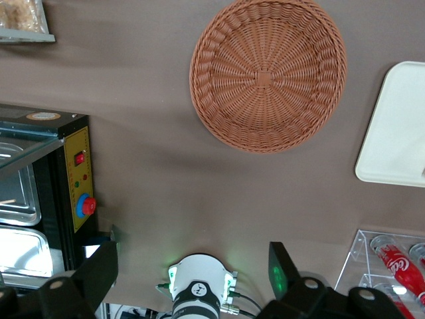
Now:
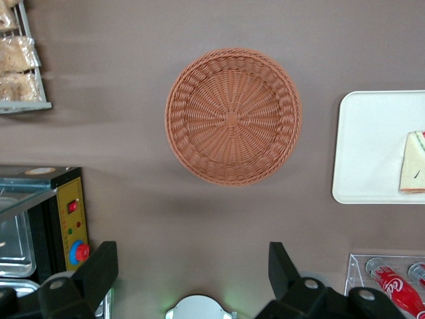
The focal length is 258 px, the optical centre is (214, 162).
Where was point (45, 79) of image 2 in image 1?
[47, 4]
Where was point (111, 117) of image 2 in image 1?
[126, 62]
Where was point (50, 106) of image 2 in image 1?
[53, 39]
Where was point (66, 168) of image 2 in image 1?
[72, 115]
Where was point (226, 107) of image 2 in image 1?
[259, 65]
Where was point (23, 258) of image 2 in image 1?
[27, 207]
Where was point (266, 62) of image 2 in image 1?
[317, 15]
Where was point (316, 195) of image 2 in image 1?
[337, 170]
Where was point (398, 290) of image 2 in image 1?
[403, 269]
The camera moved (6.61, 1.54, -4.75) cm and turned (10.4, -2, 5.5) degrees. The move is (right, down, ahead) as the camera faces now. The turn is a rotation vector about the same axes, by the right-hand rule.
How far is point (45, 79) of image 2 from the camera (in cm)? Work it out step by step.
In image 1: (47, 4)
Lens distortion: small
With the camera's turn undone = (47, 4) rotated by (-10.4, 2, -5.5) degrees = (61, 79)
Parallax in x = 61 - 45 = 16 px
Pixels from centre = 61 - 214 = -153 px
Depth = (focal length · move right - pixels from centre · move ahead) / parallax = (258 · 6.61 - (-153) · (-4.75)) / 16 = (1705.38 - 726.75) / 16 = 978.63 / 16 = 61.2 cm
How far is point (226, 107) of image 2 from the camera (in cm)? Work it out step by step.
In image 1: (259, 65)
Lens distortion: small
With the camera's turn undone = (259, 65) rotated by (-10.4, 2, -5.5) degrees = (259, 111)
Parallax in x = 259 - 226 = 33 px
Pixels from centre = 259 - 214 = 45 px
Depth = (focal length · move right - pixels from centre · move ahead) / parallax = (258 · 6.61 - 45 · (-4.75)) / 33 = (1705.38 - (-213.75)) / 33 = 1919.13 / 33 = 58.2 cm
